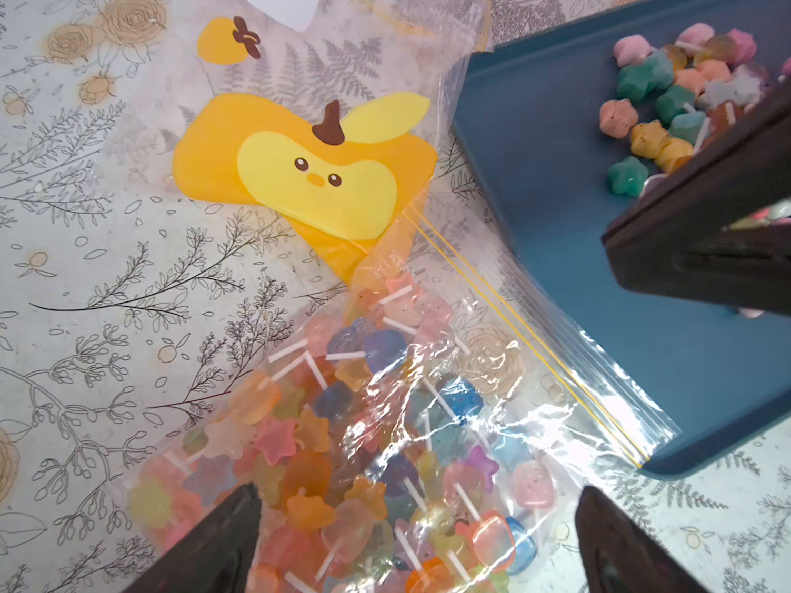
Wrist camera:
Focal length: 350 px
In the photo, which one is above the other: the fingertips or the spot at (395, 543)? the fingertips
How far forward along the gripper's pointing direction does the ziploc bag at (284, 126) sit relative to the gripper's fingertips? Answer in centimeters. 14.0 centimeters
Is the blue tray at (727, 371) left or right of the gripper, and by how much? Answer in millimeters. right 177 millimeters
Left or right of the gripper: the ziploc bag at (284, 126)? left
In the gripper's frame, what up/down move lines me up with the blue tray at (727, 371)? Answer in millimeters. down 40 millimeters
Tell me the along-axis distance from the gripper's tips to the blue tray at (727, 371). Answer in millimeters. 103 millimeters
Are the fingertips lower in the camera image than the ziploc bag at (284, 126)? yes
